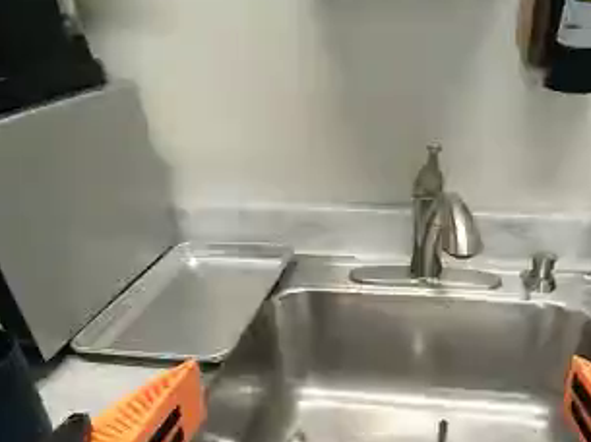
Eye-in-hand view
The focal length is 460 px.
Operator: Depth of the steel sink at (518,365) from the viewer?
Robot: 26.1 in.
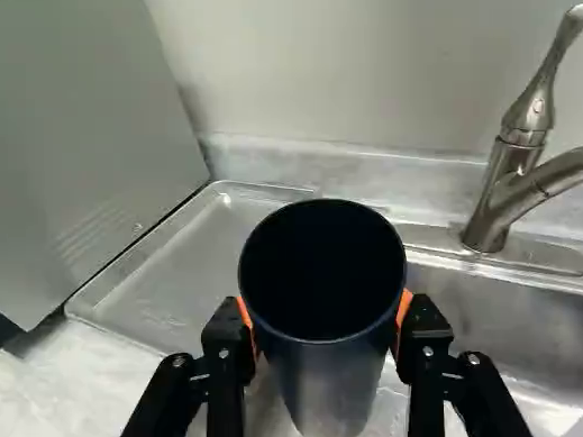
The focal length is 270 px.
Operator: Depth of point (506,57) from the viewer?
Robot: 11.9 in.
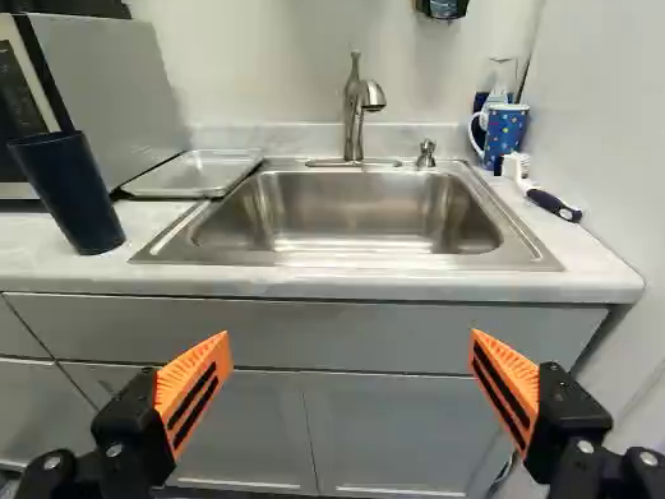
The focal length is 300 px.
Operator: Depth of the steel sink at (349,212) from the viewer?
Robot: 31.2 in.
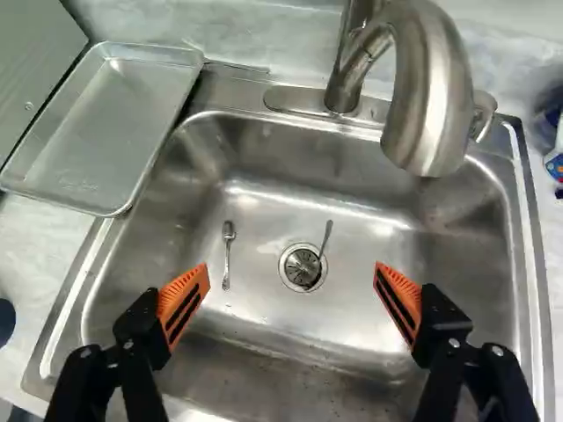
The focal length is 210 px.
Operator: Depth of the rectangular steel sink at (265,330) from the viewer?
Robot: 17.2 in.
